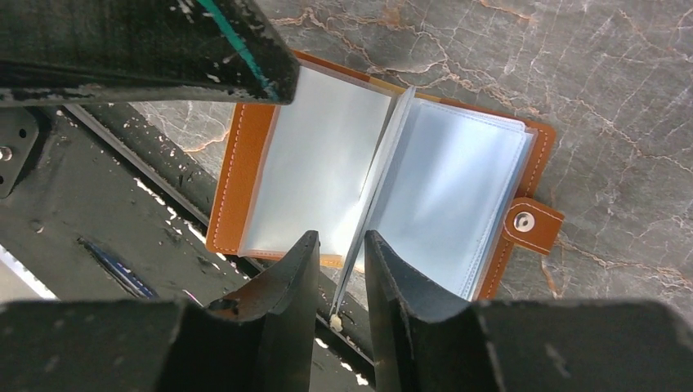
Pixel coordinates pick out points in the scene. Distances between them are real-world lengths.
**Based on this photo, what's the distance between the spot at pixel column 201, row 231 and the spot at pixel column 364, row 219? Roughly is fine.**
~0.11 m

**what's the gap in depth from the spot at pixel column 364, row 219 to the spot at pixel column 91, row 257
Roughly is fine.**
~0.06 m

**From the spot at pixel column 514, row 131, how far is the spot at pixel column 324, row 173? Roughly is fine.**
~0.09 m

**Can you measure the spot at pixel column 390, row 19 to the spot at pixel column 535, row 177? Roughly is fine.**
~0.11 m

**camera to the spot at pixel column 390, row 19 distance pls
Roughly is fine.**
~0.18 m

